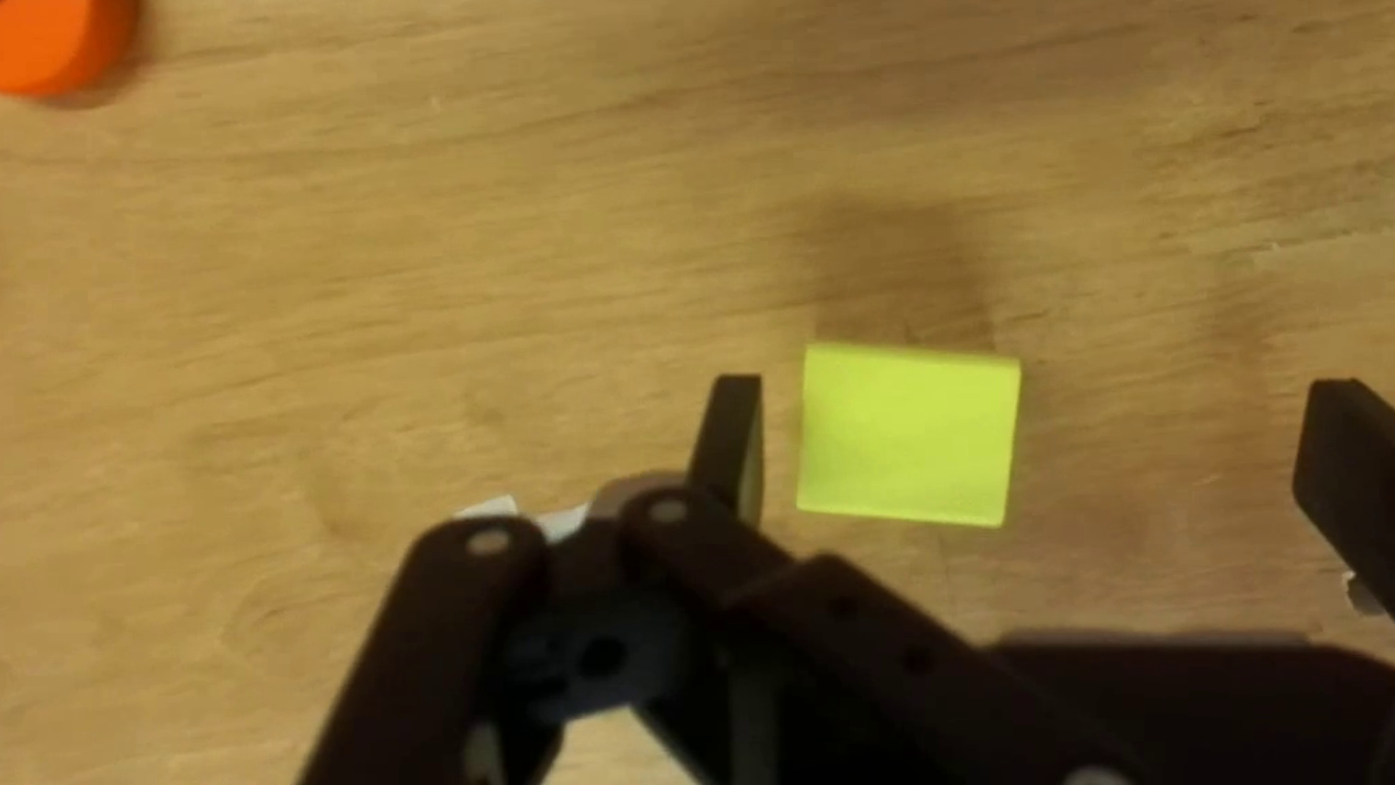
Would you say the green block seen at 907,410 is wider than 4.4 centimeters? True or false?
false

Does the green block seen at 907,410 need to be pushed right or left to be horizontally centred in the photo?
left

